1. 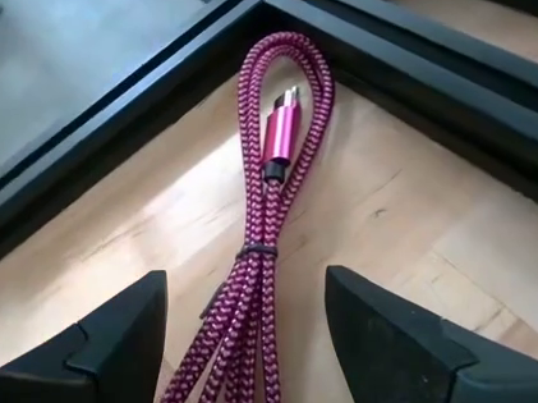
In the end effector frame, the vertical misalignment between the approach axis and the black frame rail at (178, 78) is 48 mm up.
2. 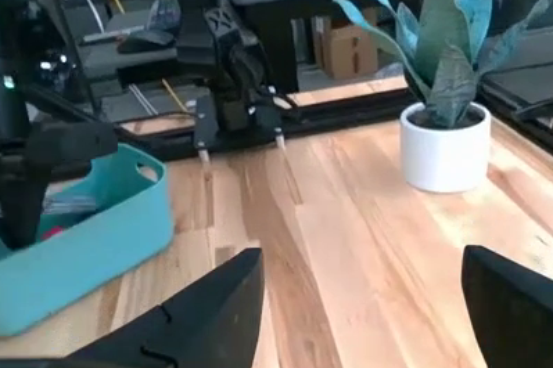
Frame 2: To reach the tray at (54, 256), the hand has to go left.
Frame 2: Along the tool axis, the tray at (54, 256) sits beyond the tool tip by 220 mm.
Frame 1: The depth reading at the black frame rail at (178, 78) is 163 mm.
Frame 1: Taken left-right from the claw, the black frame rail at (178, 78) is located 24 mm left.
